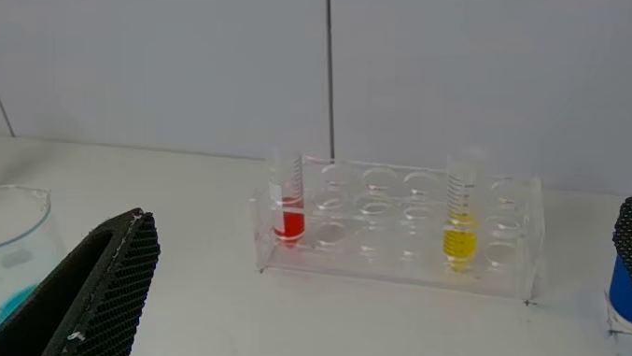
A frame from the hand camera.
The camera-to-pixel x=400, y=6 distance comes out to 56.3 cm.
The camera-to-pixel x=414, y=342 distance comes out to 45.8 cm.
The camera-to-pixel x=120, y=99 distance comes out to 69.5 cm.
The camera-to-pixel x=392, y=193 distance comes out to 61.3 cm.
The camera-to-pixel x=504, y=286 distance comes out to 49.7 cm.
